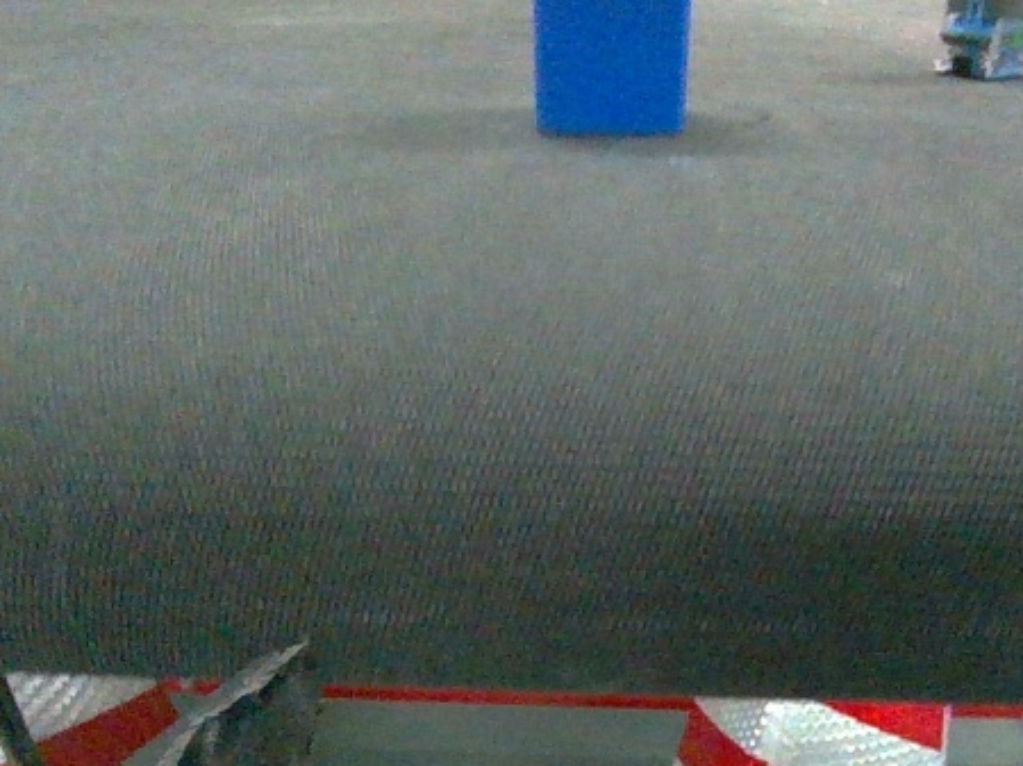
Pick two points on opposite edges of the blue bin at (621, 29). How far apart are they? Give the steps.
Real size ~ 4.2 cm
Endpoints: (535, 29), (687, 29)
Size in pixels = 687 - 535 = 152 px
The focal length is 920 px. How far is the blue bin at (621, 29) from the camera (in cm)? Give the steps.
Distance from the camera = focal length * real size / size in pixels = 920 * 4.2 / 152 = 25.4 cm
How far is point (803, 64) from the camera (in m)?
0.41
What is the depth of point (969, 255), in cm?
19.9
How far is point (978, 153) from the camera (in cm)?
27.9
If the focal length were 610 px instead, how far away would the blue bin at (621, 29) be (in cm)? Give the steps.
Distance from the camera = focal length * real size / size in pixels = 610 * 4.2 / 152 = 16.9 cm
